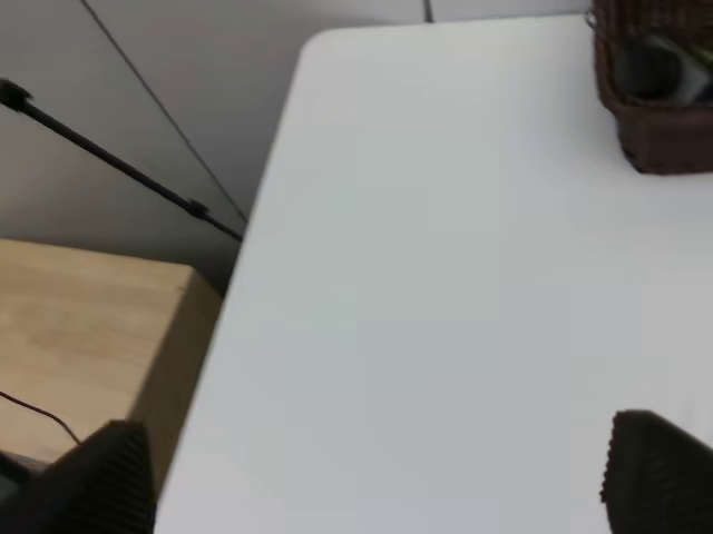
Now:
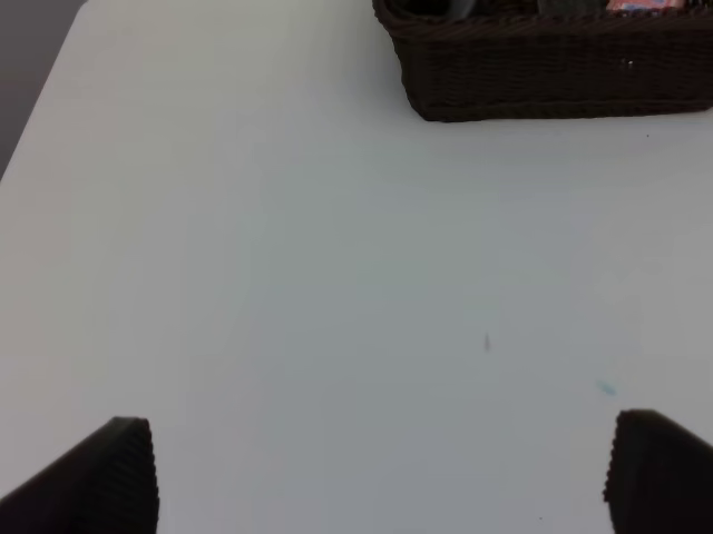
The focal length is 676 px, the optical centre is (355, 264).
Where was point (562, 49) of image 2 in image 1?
out of view
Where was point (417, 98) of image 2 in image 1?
[635, 158]
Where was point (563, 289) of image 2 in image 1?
out of view
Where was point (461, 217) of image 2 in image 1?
[674, 290]
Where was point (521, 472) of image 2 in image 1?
out of view
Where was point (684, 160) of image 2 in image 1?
out of view
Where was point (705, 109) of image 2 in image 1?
out of view
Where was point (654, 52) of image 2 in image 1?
out of view
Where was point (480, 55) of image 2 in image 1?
[710, 131]
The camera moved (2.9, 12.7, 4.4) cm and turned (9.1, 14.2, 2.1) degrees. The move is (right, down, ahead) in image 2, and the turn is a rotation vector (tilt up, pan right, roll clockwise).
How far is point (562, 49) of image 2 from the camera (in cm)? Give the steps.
Match in image 1: out of view, so can't triangulate
Depth by eye ≈ 47.2 cm
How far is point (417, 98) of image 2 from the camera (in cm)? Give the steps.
Match in image 1: (635, 158)
Lens distortion: small
With the camera's turn undone = (635, 158) rotated by (-9.1, -14.2, -2.1) degrees = (449, 264)
Shift in y = 264 − 98 = 166 px
Pixels from centre = 264 − 264 = 0 px
Depth = (focal length × move down − pixels from centre × move ahead) ÷ shift = (676 × 12.7 − 0 × 4.4) ÷ 166 = (8585.2 − 0) ÷ 166 = 8585.2 ÷ 166 = 51.7 cm
